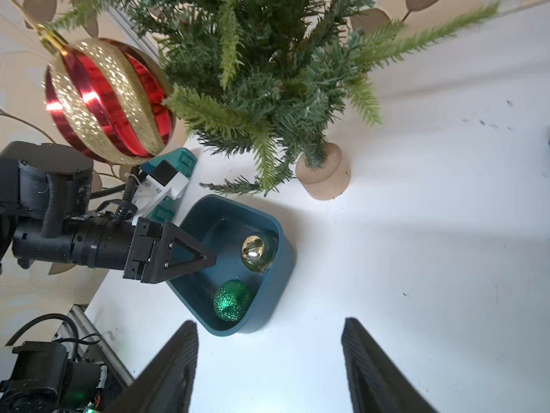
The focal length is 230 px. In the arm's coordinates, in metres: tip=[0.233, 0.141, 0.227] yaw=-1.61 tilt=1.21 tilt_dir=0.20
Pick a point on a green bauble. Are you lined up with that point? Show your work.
Green bauble: pixel (233, 298)
Going straight down, the gripper lands at: (375, 377)
Gap right in the picture ~ -0.161 m
Gap up in the picture ~ 0.088 m
Picture right, in the arm's axes = (cos(yaw), sin(yaw)) = (cos(-1.61), sin(-1.61)) = (-0.039, -0.999)
Picture up, in the arm's axes = (-sin(yaw), cos(yaw)) = (0.999, -0.039)
Move = gap right * picture right + gap up * picture up = -0.161 * (-0.039, -0.999) + 0.088 * (0.999, -0.039) = (0.094, 0.157) m
New position = tip + move = (0.233, 0.141) + (0.094, 0.157) = (0.327, 0.298) m
Distance to move = sqrt(0.094**2 + 0.157**2) = 0.183 m
Lined up (within 0.02 m)? 0.183 >= 0.02, so no
